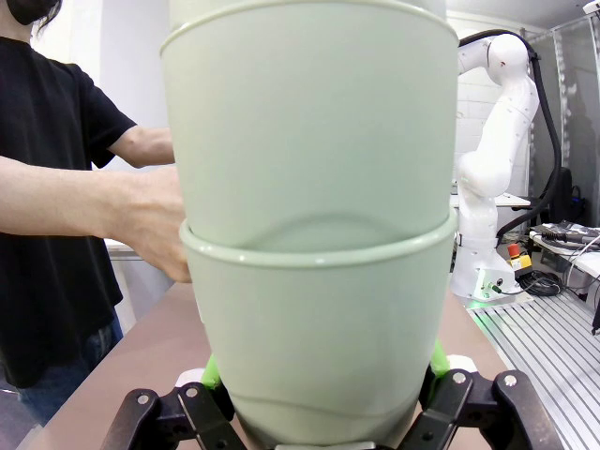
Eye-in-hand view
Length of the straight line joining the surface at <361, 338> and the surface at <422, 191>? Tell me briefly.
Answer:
Looks like 34 millimeters.
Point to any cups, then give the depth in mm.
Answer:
<313, 235>, 64 millimeters
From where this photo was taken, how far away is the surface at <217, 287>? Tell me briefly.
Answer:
Roughly 74 millimeters.
